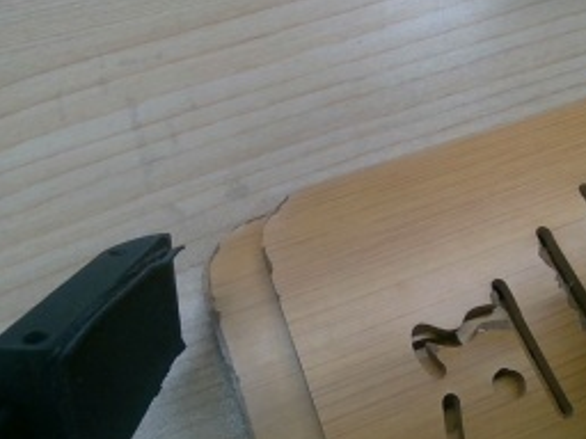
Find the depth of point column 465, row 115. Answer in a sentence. I'd estimate 13.4 cm.
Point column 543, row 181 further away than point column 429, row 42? Nope.
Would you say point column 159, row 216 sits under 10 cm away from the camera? Nope.
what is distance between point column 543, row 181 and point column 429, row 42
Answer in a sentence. It comes to 5.9 cm.
